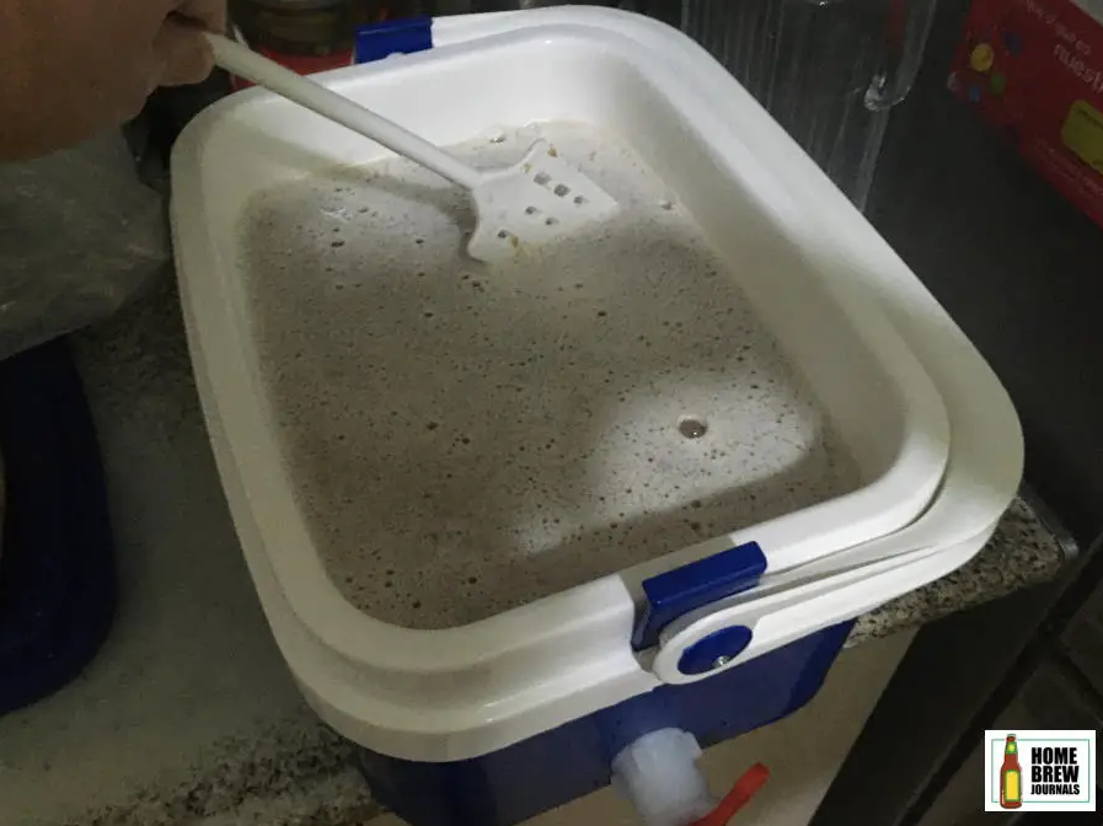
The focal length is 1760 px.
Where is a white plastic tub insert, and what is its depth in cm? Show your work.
Location: (560, 408)
Opposite edges: (191, 334), (1015, 445)
Apparent span = sqrt((1015 - 191)^2 + (445 - 334)^2) = 831 px
True span ≈ 40.0 cm
Depth = focal length * true span / apparent span = 1760 * 40.0 / 831 = 84.7 cm
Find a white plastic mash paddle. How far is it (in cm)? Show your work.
Location: (494, 192)
Opposite edges: (210, 44), (598, 218)
Apparent span = sqrt((598 - 210)^2 + (218 - 44)^2) = 425 px
True span ≈ 22.3 cm
Depth = focal length * true span / apparent span = 1760 * 22.3 / 425 = 92.3 cm
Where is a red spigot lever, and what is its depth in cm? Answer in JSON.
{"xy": [732, 800], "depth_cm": 77.1}
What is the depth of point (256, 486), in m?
0.754
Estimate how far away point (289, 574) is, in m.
0.731
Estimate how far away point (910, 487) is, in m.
0.768
